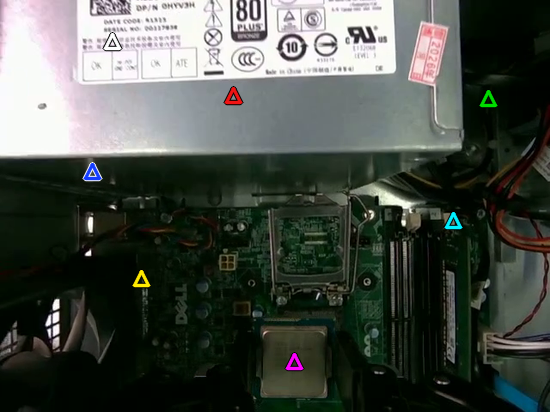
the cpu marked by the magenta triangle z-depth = 15.0 centimetres.
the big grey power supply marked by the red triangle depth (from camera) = 8.2 centimetres.
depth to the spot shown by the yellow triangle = 22.4 centimetres.
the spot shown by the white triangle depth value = 8.2 centimetres.
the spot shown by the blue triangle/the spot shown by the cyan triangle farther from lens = The spot shown by the cyan triangle.
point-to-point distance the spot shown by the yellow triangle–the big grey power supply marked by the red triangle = 17.8 centimetres.
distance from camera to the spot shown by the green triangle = 22.0 centimetres.
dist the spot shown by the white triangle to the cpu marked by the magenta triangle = 13.7 centimetres.
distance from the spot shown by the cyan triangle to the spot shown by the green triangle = 8.7 centimetres.
